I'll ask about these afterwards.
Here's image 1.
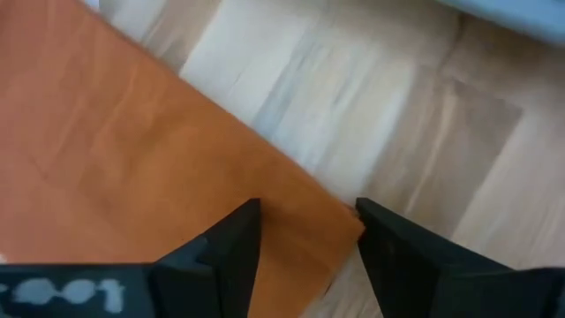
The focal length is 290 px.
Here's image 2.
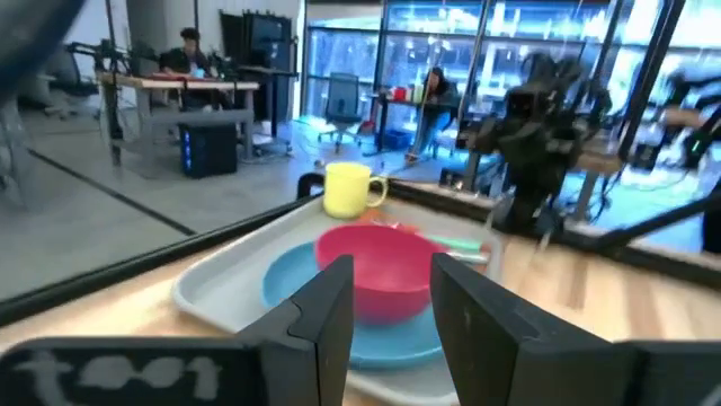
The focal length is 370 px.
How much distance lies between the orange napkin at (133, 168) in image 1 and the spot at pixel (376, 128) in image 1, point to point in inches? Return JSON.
{"estimate_in": 3.8}
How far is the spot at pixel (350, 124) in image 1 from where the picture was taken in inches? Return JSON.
{"estimate_in": 3.8}
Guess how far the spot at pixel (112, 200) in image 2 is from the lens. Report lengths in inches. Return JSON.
{"estimate_in": 106.6}
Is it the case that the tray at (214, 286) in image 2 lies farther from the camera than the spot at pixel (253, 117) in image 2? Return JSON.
{"estimate": false}
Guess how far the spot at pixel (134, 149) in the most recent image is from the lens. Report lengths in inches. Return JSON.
{"estimate_in": 134.4}
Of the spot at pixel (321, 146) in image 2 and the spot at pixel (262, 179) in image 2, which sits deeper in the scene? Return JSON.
{"estimate": "spot at pixel (321, 146) in image 2"}
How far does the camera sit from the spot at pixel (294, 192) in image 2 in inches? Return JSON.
{"estimate_in": 134.4}
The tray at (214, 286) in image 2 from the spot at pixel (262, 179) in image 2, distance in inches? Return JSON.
{"estimate_in": 130.5}
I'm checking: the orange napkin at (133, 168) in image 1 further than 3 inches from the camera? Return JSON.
{"estimate": true}
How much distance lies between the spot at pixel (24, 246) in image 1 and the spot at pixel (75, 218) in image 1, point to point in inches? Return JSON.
{"estimate_in": 1.2}
